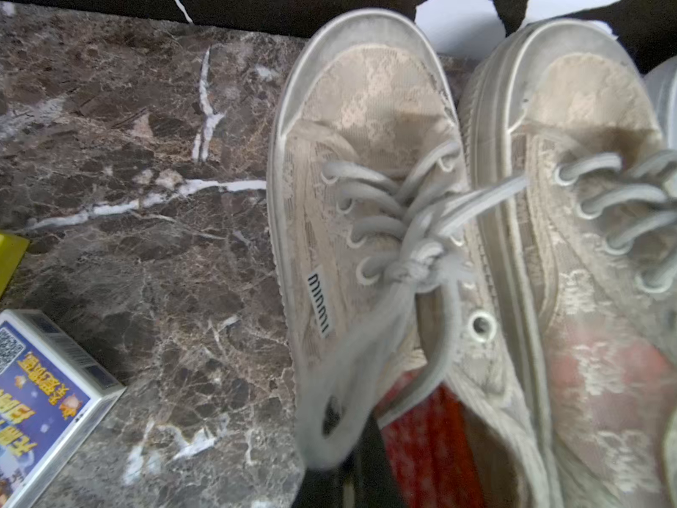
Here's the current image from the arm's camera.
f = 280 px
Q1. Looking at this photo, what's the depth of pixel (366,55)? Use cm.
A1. 12.8 cm

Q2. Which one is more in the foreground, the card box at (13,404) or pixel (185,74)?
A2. the card box at (13,404)

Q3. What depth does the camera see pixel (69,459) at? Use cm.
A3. 14.1 cm

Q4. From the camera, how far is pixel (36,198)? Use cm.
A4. 16.1 cm

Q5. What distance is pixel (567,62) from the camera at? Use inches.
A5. 5.2 in

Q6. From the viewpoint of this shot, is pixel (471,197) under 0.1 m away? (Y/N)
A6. Y

